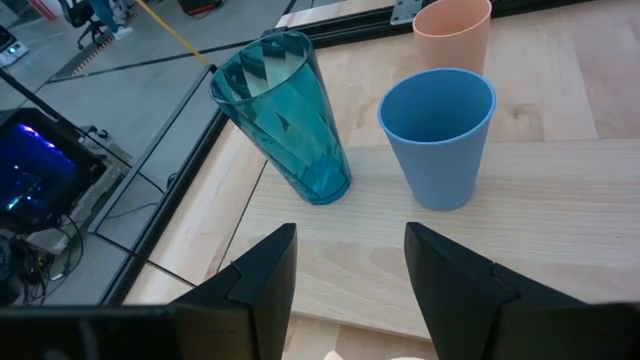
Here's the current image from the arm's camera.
| viewer distance to pixel (52, 68) | 3.89 m |
| viewer distance to pixel (80, 51) | 4.08 m |
| viewer distance to pixel (272, 278) | 0.07 m |
| viewer distance to pixel (48, 267) | 1.80 m |
| viewer distance to pixel (569, 70) | 0.40 m |
| viewer distance to pixel (461, 290) | 0.07 m |
